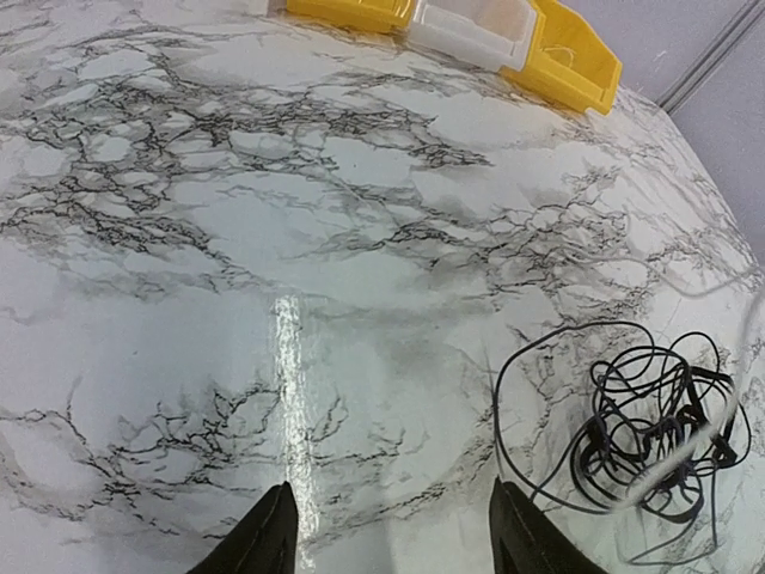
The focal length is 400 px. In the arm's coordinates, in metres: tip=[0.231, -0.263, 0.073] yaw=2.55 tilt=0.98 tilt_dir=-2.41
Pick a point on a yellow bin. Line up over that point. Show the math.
Yellow bin: at (586, 80)
Going straight down, the gripper lands at: (338, 502)
Offset right in the image: about 0.232 m
Offset up in the image: about 0.375 m
Image right, in the arm's axes = (cos(yaw), sin(yaw)) = (cos(2.55), sin(2.55)) = (-0.830, 0.558)
Image up, in the arm's axes = (-sin(yaw), cos(yaw)) = (-0.558, -0.830)
Move = offset right * image right + offset up * image up = 0.232 * (-0.830, 0.558) + 0.375 * (-0.558, -0.830) = (-0.402, -0.182) m
Goal = tip + move = (0.231, -0.263) + (-0.402, -0.182) = (-0.171, -0.445) m
Length of the move = sqrt((-0.402)^2 + (-0.182)^2) = 0.441 m
Already lined up (within 0.02 m)? 0.441 >= 0.02, so no
